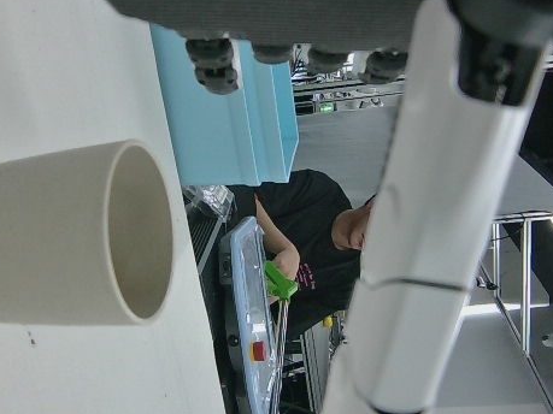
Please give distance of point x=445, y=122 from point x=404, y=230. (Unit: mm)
18 millimeters
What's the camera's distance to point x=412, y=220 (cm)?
8.5 centimeters
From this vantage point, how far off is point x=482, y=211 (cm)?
8.3 centimeters
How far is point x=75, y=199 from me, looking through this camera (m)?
0.202 meters
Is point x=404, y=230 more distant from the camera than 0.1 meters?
no
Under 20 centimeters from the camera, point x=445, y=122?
yes
